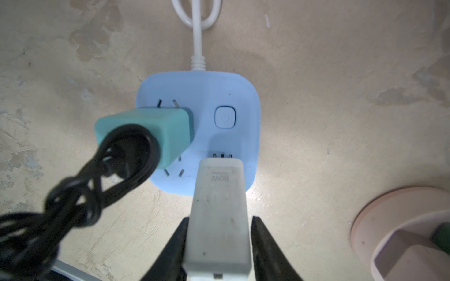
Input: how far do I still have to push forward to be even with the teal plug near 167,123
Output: about 1.4 centimeters
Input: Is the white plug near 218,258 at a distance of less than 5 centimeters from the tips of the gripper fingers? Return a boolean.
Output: true
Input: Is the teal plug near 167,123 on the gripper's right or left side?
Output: left
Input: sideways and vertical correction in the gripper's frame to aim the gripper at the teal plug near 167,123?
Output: left by 2.9 centimeters and up by 5.8 centimeters
